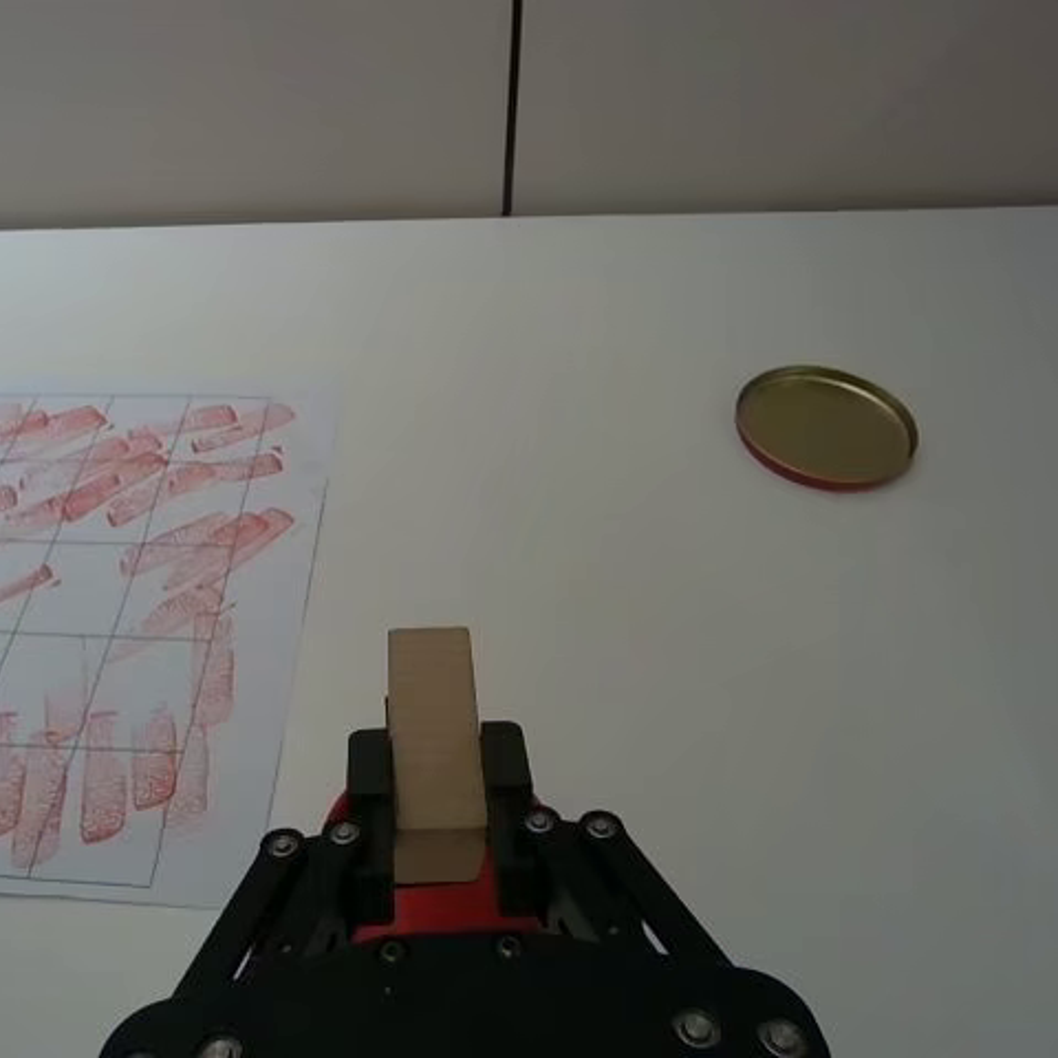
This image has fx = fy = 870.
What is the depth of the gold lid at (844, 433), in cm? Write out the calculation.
Real size ≈ 6.6 cm
Opposite edges: (736, 406), (916, 451)
Size in pixels = √((916 - 736)² + (451 - 406)²) = 186 px
Depth = focal length × real size / size in pixels = 870 × 6.6 / 186 = 30.9 cm
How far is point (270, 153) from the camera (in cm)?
41.3
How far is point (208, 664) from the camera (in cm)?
27.4
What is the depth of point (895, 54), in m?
0.380
